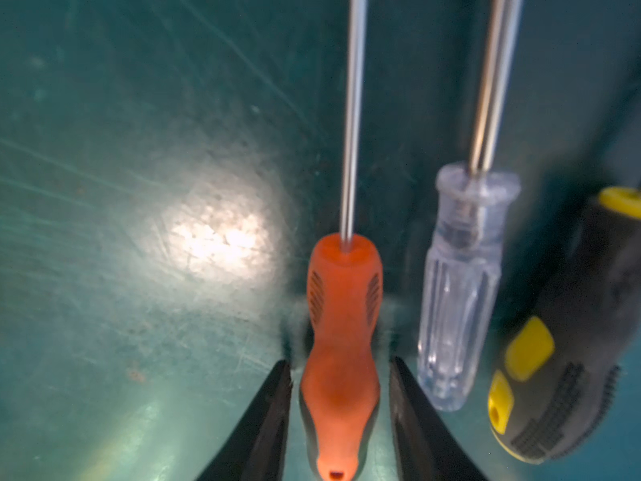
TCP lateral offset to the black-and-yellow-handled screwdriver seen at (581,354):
2.3 inches right
